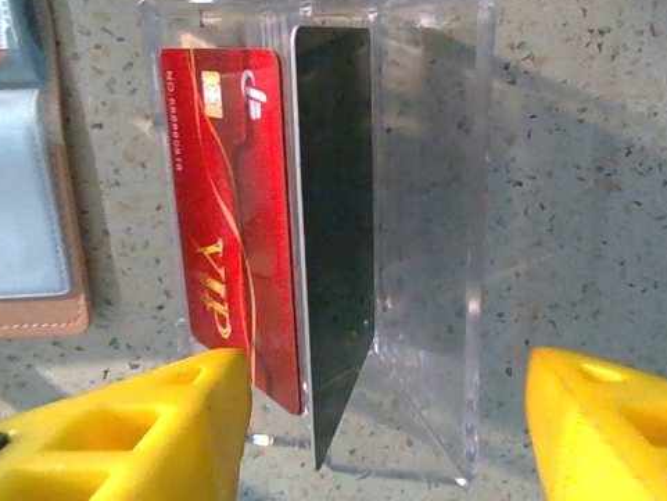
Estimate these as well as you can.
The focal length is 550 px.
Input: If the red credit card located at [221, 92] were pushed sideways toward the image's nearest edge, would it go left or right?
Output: left
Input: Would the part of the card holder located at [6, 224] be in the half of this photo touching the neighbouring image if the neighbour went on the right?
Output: no
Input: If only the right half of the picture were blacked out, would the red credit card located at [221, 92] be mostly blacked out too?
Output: no
